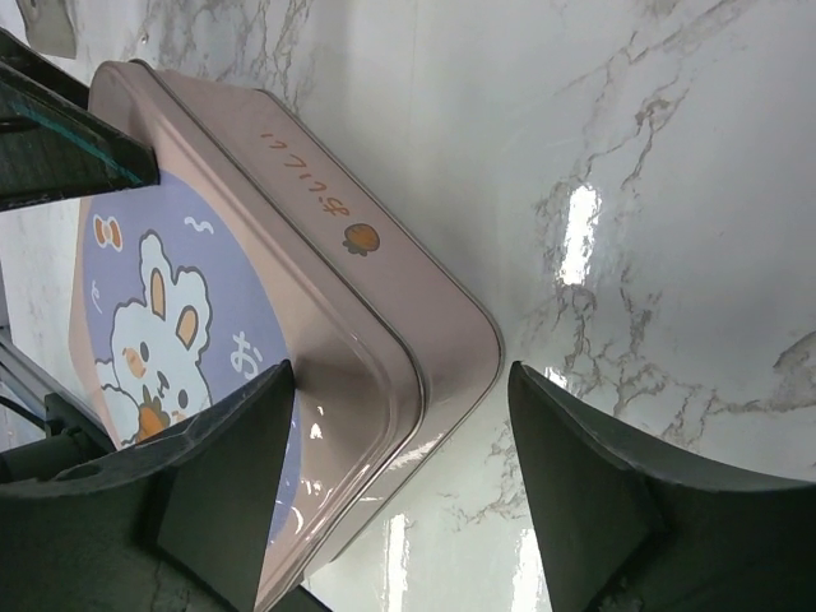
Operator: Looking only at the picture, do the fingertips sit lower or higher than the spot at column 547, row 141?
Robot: lower
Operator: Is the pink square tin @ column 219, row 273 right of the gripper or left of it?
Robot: left
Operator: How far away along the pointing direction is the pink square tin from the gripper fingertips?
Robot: 3.4 centimeters
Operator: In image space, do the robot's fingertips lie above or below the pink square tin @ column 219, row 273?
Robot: below
